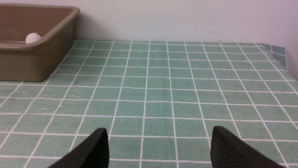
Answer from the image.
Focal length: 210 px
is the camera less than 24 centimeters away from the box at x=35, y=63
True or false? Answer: False
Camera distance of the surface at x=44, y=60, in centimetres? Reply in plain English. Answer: It's 39.3 centimeters away.
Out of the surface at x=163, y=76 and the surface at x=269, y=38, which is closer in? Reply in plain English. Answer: The surface at x=163, y=76 is in front.
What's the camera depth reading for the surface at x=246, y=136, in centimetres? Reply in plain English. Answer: I'd say 31.4 centimeters.
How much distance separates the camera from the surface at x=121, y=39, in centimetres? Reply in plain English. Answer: I'd say 58.0 centimeters.
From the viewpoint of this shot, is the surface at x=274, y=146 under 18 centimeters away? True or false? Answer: False
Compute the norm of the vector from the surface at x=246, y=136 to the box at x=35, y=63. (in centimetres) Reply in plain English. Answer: They're about 37.2 centimeters apart.
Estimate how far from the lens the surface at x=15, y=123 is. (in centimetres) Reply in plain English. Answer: Roughly 32.4 centimeters.
